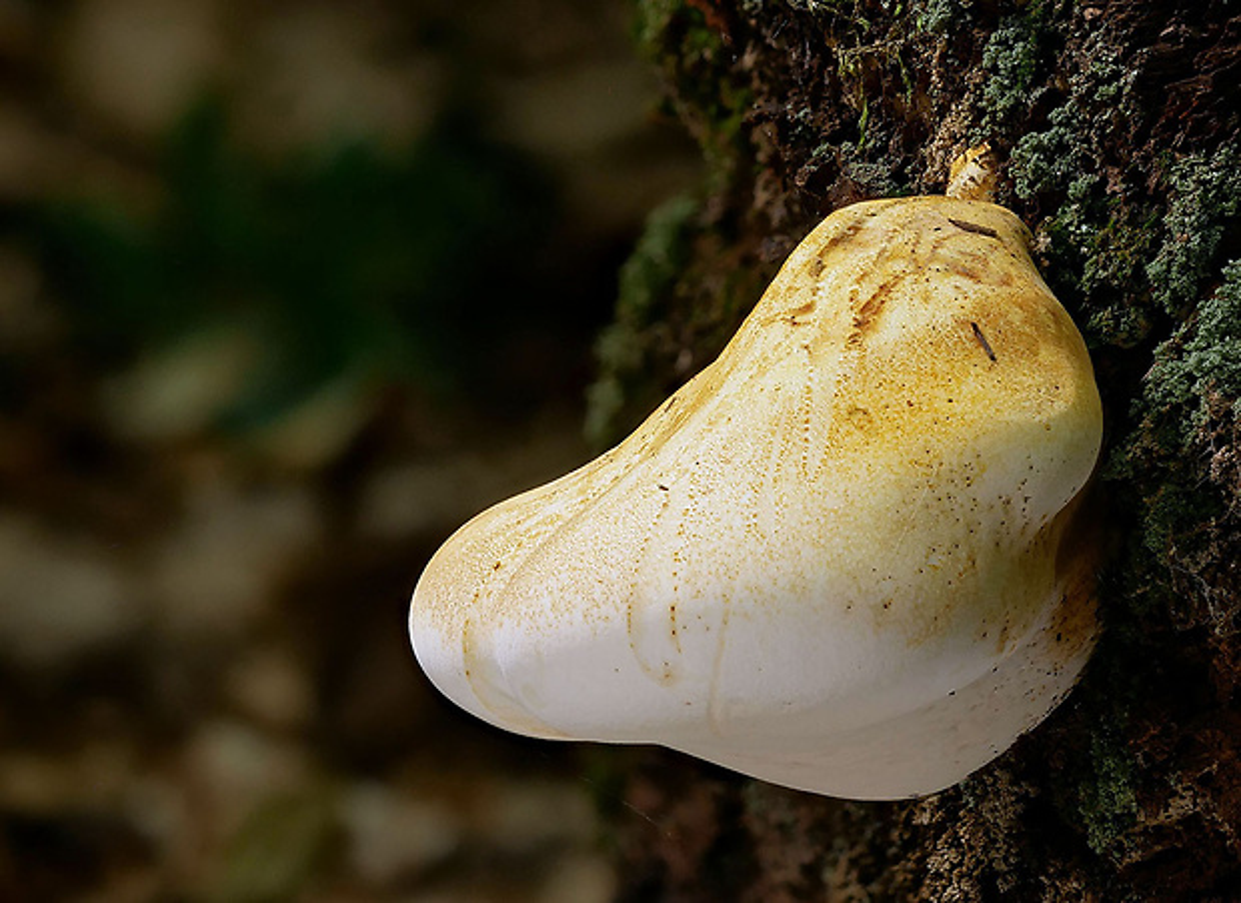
Prompt: Estimate depth: the surface at (x=1113, y=467).
(1) 11.8 centimetres
(2) 20.1 centimetres
(3) 7.0 centimetres
(4) 34.1 centimetres
Response: 2

Prompt: Would you say the white fungus cap at (x=813, y=529) sits under 41 centimetres away from the camera?
(1) Yes
(2) No
Response: 1

Prompt: Range to the surface at (x=811, y=649)?
(1) 26.8 centimetres
(2) 17.3 centimetres
Response: 2

Prompt: The surface at (x=1155, y=391) — depth?
(1) 41.9 centimetres
(2) 4.4 centimetres
(3) 19.7 centimetres
(4) 9.3 centimetres
Response: 3

Prompt: For this image, determine the depth of the surface at (x=1237, y=699).
(1) 115.5 centimetres
(2) 64.2 centimetres
(3) 19.9 centimetres
(4) 35.7 centimetres
Response: 3

Prompt: Please give distance of the white fungus cap at (x=813, y=529) from the surface at (x=1237, y=699).
(1) 2.8 centimetres
(2) 4.7 centimetres
(3) 8.0 centimetres
Response: 3

Prompt: Report the point-to-point distance between the surface at (x=811, y=649) and the surface at (x=1113, y=467).
(1) 6.5 centimetres
(2) 11.1 centimetres
Response: 1

